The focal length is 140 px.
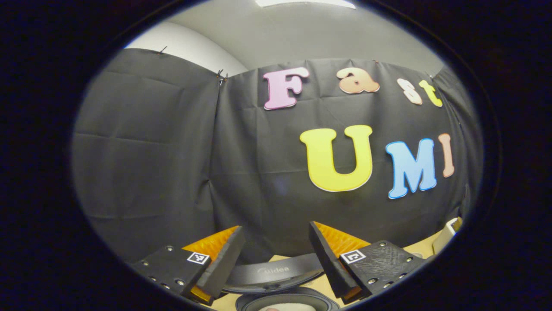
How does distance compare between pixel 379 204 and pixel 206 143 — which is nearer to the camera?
pixel 379 204

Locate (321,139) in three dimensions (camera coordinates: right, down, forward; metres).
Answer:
(0.217, -0.097, 0.630)

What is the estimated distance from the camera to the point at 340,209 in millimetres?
537

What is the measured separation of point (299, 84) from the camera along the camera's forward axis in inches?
28.64

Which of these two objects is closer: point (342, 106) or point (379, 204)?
point (379, 204)

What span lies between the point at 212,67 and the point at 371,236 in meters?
2.453

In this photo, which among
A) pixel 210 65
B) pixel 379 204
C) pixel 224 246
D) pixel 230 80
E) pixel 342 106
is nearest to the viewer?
pixel 224 246

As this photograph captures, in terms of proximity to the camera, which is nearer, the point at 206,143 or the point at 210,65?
the point at 206,143

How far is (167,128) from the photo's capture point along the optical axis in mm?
534

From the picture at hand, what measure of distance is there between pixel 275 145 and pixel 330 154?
10.82 inches

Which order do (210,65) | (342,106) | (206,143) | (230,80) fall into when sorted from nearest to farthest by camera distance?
1. (342,106)
2. (206,143)
3. (230,80)
4. (210,65)

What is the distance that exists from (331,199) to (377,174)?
0.840ft

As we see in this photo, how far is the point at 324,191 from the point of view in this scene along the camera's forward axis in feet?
1.895

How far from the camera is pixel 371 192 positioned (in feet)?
1.636

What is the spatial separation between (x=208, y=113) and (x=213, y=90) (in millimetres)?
272

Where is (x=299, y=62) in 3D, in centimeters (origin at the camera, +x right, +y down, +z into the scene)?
(16.7, -78.6, 77.2)

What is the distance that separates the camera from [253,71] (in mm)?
874

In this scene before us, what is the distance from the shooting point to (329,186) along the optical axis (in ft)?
1.884

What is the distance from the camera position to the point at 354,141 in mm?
579

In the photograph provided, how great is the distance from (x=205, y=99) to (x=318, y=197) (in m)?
0.986

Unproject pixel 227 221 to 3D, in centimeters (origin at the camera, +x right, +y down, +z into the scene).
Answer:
(-27.9, 41.3, 66.7)

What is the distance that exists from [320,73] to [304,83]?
0.154 meters

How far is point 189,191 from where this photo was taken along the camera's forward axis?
58.2cm
